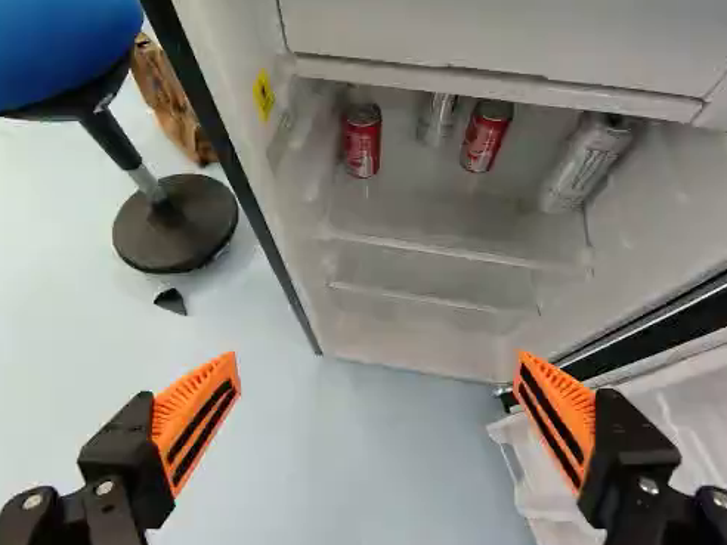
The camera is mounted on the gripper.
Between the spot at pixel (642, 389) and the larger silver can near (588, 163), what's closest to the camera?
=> spot at pixel (642, 389)
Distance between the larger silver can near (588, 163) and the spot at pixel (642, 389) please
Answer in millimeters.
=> 273
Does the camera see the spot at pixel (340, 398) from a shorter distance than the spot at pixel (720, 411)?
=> No
